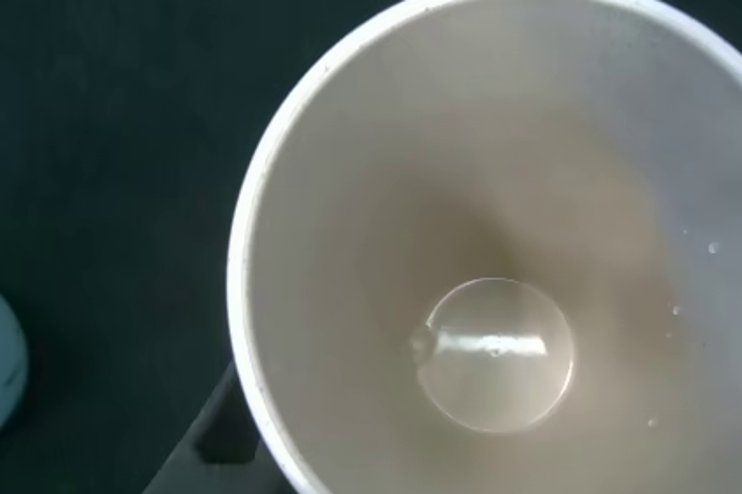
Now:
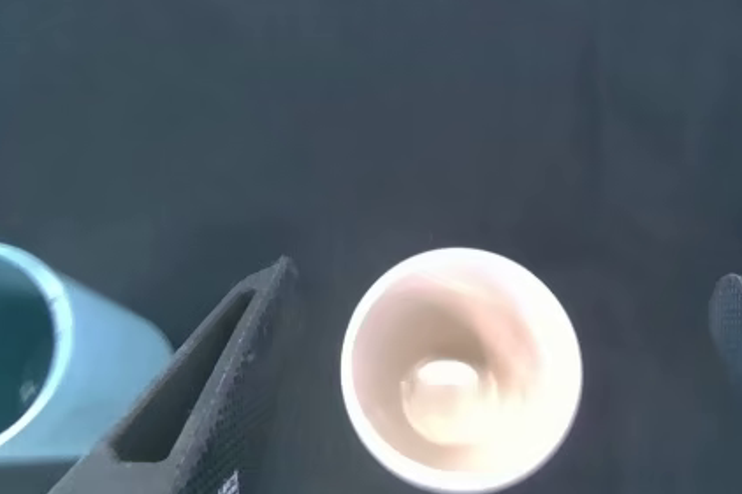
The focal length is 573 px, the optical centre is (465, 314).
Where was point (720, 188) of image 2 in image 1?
out of view
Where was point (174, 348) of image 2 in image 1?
[25, 314]
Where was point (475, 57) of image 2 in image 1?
out of view
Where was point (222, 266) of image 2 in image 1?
[96, 189]
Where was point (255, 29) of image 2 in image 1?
out of view
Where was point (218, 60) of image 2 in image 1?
out of view
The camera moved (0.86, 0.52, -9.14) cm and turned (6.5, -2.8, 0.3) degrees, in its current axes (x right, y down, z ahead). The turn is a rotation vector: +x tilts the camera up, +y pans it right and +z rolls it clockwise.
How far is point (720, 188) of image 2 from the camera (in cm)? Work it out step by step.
Match in image 1: out of view, so can't triangulate
Depth ≈ 32.4 cm
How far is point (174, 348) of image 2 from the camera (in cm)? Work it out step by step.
Match in image 1: (25, 314)
Lens distortion: small
With the camera's turn undone = (25, 314) rotated by (-6.5, 2.8, -0.3) degrees = (65, 380)
Parallax in x = 65 − 174 = -109 px
Pixels from centre = 65 − 465 = -400 px
Depth = (focal length × move right − pixels from centre × move ahead) ÷ parallax = (573 × 0.86 − (-400) × (-9.14)) ÷ (-109) = (492.78 − 3656) ÷ (-109) = -3163.22 ÷ (-109) = 29.0 cm
